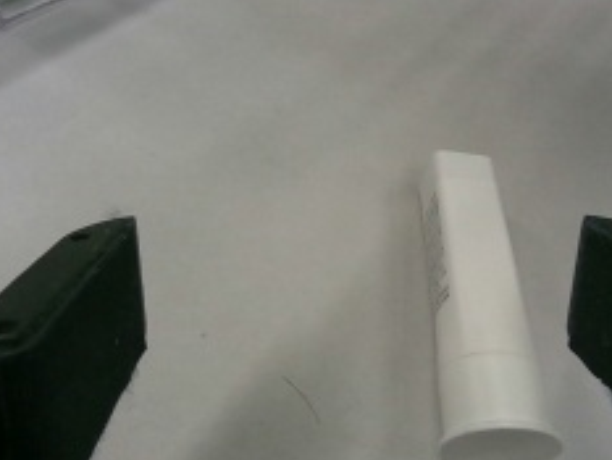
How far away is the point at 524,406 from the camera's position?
0.402ft

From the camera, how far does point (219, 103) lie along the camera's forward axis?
205 millimetres

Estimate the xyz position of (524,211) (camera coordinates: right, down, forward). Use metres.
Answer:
(0.074, -0.006, 0.193)

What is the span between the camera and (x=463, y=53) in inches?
9.71

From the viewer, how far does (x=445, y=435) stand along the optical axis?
0.129 m

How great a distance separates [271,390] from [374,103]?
12.0cm

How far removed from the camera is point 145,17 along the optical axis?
23.1 centimetres

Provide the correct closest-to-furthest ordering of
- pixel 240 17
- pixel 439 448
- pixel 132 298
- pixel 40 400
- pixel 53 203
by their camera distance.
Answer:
pixel 40 400
pixel 132 298
pixel 439 448
pixel 53 203
pixel 240 17

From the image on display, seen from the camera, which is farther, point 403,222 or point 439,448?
point 403,222

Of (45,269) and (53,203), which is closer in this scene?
(45,269)

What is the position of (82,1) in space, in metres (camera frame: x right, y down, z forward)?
(-0.092, -0.095, 0.233)

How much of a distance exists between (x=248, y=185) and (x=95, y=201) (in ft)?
0.152

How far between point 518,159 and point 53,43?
180mm

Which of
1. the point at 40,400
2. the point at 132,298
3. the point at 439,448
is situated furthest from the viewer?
the point at 439,448

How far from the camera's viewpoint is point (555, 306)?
0.559 feet

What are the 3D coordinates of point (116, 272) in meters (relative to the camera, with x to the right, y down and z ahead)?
(-0.028, 0.006, 0.085)

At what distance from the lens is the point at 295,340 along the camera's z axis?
15.3 centimetres

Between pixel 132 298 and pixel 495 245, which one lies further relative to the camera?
pixel 495 245

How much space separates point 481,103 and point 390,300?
105mm

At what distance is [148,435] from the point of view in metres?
0.133

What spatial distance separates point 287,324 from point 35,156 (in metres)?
0.097

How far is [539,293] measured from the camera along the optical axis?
0.173 meters
